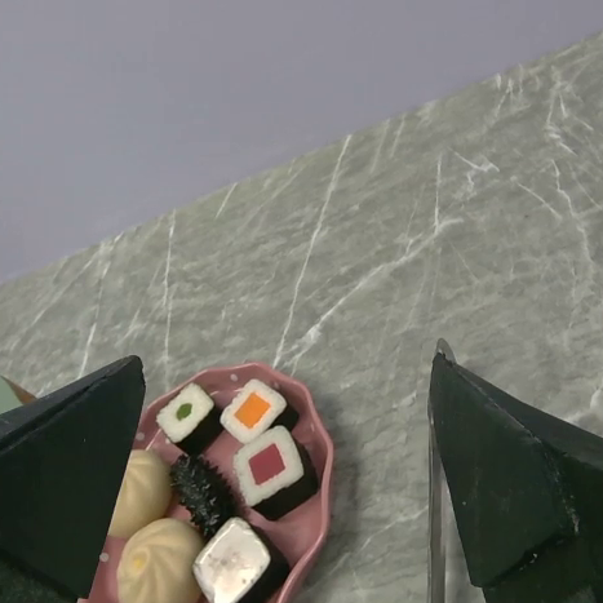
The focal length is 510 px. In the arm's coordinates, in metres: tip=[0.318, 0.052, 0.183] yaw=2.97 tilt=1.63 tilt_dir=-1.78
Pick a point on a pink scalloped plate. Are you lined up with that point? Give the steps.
Pink scalloped plate: pixel (307, 532)
Where the gripper would land if lowered straight down: (450, 550)
Error right in the picture ≈ -0.076 m
Error up in the picture ≈ 0.017 m
Picture right, in the arm's axes = (cos(yaw), sin(yaw)) = (cos(2.97), sin(2.97)) = (-0.985, 0.171)
Picture up, in the arm's axes = (-sin(yaw), cos(yaw)) = (-0.171, -0.985)
Move = error right × picture right + error up × picture up = -0.076 × (-0.985, 0.171) + 0.017 × (-0.171, -0.985) = (0.072, -0.030) m
Goal = tip + move = (0.318, 0.052) + (0.072, -0.030) = (0.390, 0.022) m
Distance to move = √(0.072² + (-0.030)²) = 0.078 m
Lined up (within 0.02 m)? 0.078 ≥ 0.02, so no
